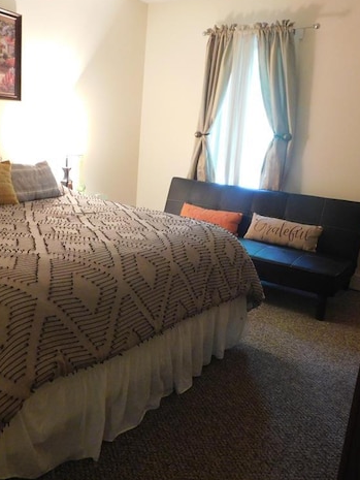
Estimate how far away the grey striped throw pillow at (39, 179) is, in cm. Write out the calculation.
Opposite edges: (12, 182), (58, 182)
Physical size ≈ 32.0 cm
Apparent size = 58 − 12 = 46 px
Focal length ≈ 420 px
Distance = focal length × physical size ÷ apparent size = 420 × 32.0 ÷ 46 = 292.2 cm
